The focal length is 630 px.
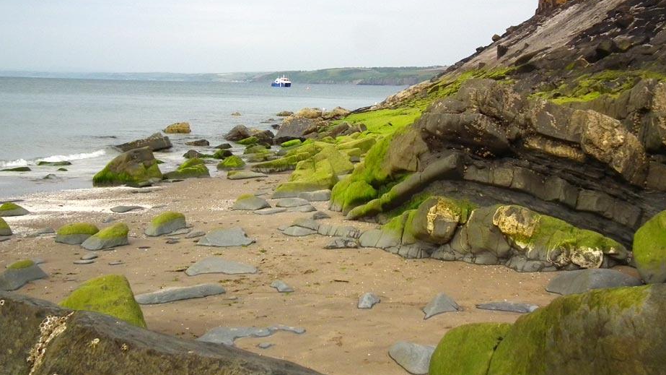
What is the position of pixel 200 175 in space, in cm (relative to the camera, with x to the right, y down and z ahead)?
(-560, -49, 2674)

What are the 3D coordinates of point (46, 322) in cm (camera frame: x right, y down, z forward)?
(-174, 82, 383)

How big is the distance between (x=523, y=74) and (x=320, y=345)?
111ft

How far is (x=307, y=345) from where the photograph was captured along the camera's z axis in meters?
7.66

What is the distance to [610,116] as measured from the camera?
42.9 feet

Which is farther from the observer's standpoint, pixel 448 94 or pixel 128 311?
pixel 448 94

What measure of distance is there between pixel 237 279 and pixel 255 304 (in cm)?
167

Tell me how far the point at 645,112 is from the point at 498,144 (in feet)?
9.82

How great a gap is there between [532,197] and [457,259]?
7.74 ft

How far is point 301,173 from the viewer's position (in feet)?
70.6

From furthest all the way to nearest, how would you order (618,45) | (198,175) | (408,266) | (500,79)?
(500,79) > (618,45) > (198,175) > (408,266)

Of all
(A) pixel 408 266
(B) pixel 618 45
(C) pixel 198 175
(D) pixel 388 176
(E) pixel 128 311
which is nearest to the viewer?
(E) pixel 128 311

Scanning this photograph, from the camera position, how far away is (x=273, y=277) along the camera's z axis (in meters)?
11.2

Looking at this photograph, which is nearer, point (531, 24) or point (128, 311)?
point (128, 311)

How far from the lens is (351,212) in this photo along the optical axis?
50.3 ft

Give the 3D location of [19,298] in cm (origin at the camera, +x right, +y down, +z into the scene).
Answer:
(-203, 72, 407)

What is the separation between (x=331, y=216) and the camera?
52.3 feet

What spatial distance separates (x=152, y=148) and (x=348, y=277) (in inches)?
1163

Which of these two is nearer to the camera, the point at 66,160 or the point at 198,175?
the point at 198,175

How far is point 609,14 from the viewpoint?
42147 mm

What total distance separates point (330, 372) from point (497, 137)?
7697mm

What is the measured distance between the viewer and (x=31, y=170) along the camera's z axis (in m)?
29.1

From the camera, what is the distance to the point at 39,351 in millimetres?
3740
